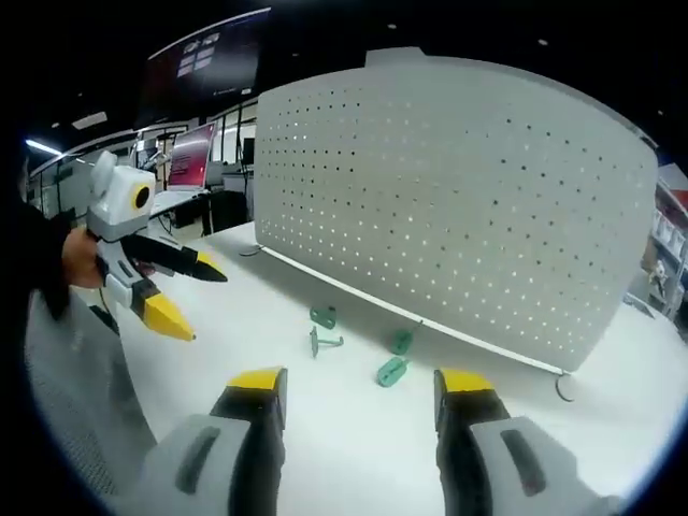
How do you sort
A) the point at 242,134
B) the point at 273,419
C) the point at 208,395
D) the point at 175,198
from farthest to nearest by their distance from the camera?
the point at 242,134, the point at 175,198, the point at 208,395, the point at 273,419

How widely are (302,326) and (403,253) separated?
17.7 centimetres

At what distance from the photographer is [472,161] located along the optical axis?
0.733 feet

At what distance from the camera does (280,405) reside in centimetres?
8.5

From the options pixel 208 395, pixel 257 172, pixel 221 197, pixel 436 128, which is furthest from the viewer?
pixel 221 197

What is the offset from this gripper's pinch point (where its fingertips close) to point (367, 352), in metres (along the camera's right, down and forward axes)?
(0.003, 0.058, 0.151)

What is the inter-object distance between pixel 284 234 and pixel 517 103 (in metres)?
0.46

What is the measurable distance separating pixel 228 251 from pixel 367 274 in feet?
1.19

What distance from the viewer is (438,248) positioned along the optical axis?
28.7 cm

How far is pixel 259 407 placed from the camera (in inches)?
2.78

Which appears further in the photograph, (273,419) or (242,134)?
(242,134)

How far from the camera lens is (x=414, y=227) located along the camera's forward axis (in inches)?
11.67

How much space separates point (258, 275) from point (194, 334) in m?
0.28

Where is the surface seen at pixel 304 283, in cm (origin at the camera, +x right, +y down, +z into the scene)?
(-9.5, 3.6, 40.9)

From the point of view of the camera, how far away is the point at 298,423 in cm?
17.9

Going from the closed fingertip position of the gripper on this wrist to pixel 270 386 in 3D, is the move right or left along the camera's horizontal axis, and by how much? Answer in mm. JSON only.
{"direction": "left", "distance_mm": 50}

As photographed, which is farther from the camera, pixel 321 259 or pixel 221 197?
pixel 221 197

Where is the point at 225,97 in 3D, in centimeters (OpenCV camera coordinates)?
(-39.2, -49.8, 45.7)

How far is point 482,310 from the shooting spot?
27.7 cm

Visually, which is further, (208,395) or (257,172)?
(257,172)

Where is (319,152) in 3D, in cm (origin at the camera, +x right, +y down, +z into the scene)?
(-5.9, -18.2, 33.6)

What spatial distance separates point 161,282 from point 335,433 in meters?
0.44

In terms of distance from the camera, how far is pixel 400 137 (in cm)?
26.0

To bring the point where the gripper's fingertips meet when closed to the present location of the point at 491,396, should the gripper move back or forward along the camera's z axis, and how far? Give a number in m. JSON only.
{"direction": "back", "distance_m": 0.059}

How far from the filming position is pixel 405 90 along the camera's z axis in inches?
8.99

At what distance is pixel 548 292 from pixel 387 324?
0.783 feet

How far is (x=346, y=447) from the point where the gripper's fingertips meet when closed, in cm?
12.2
